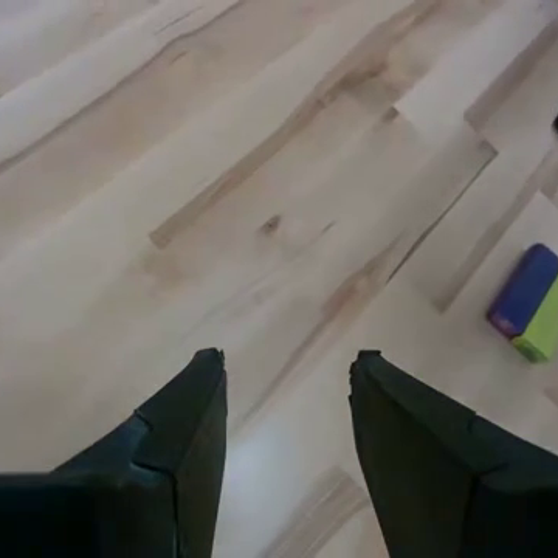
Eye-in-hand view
**Question:** Is the purple block at (513, 309) small enough across to fit a 0.57 in opening?
Options: No | Yes
**Answer:** No

**Question:** How far from the camera would you say the purple block at (513, 309) is?
Options: 9 in | 22 in | 14 in
**Answer:** 14 in

**Question:** How far away from the viewer does the yellow-green block at (552, 324) sit?
Options: 8 in | 14 in
**Answer:** 14 in

